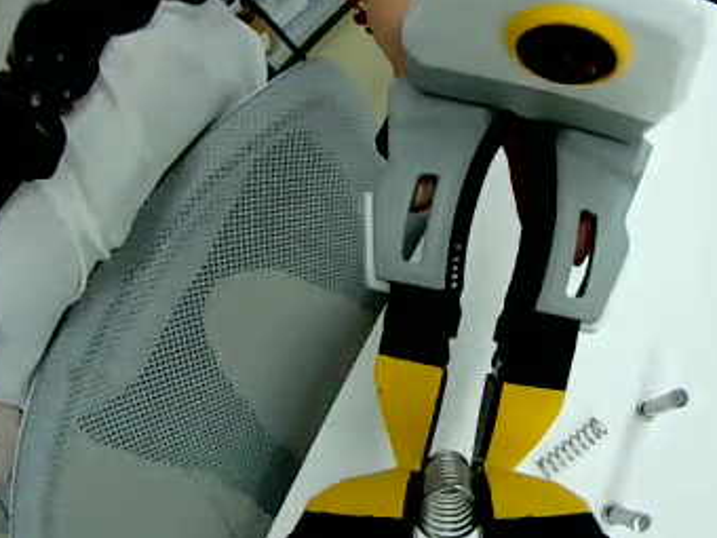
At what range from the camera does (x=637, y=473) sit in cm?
23.9

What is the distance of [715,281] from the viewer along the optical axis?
0.905 feet

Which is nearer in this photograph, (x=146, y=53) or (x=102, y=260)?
(x=146, y=53)

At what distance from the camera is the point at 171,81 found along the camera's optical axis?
8.39 inches

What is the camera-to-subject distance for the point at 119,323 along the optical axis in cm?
25.4

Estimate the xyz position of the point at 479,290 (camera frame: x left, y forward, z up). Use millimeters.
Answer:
(-91, 327, -16)

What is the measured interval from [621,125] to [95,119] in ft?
0.70

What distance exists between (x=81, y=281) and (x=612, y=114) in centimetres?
25.1

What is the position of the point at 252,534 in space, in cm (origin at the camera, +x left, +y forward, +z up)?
(9.6, 30.6, -21.0)

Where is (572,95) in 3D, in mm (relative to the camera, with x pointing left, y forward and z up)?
(-54, 100, 46)

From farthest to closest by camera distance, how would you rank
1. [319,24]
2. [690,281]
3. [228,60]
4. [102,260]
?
[319,24]
[690,281]
[228,60]
[102,260]

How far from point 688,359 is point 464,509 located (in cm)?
27.1

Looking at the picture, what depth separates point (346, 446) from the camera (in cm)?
30.2

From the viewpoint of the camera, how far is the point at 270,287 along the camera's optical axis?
0.33 metres

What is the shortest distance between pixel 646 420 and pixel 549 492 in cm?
23.7

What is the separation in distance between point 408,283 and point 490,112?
0.06 m

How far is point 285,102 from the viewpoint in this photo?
0.28 meters

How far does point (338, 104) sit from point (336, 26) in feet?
5.84

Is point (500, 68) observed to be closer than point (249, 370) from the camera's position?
Yes

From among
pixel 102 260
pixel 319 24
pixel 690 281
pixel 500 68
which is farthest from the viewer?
pixel 319 24

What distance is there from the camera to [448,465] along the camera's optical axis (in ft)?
0.37

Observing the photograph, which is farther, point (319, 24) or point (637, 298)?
point (319, 24)

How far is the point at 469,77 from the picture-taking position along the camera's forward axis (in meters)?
0.11
